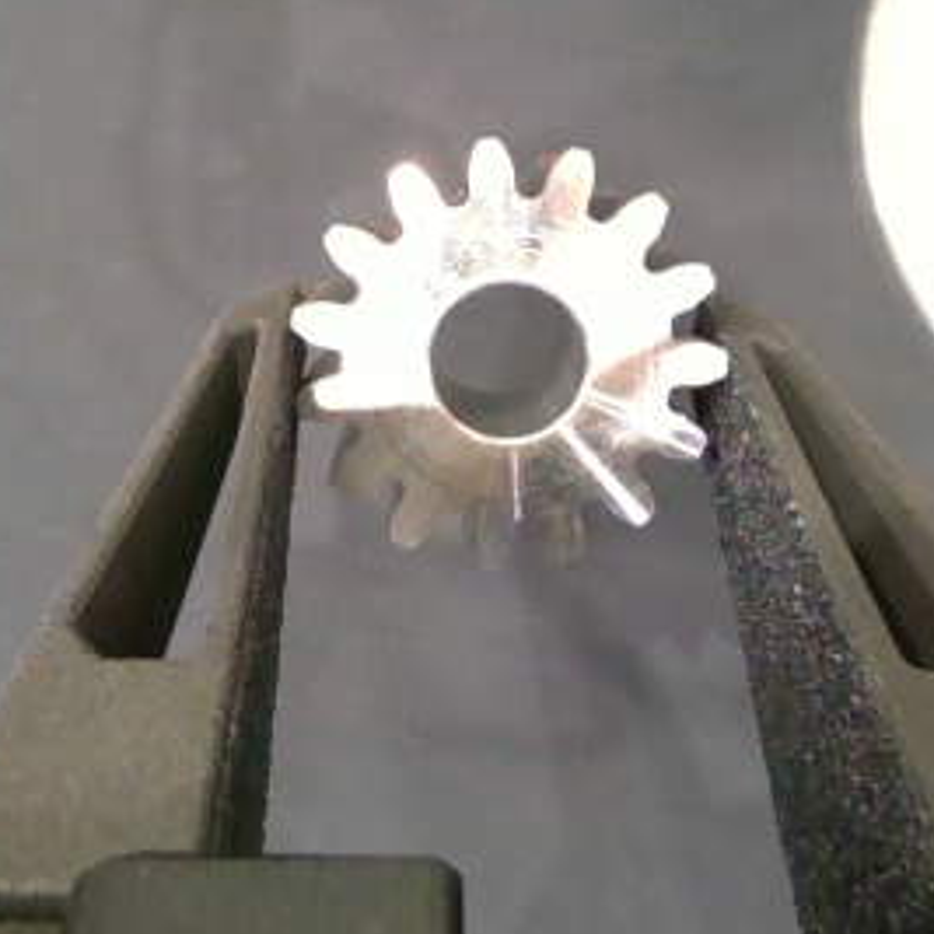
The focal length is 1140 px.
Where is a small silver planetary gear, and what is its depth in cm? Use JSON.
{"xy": [508, 449], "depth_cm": 11.0}
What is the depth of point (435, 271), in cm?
10.8
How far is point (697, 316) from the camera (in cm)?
11.7
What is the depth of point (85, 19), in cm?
20.0
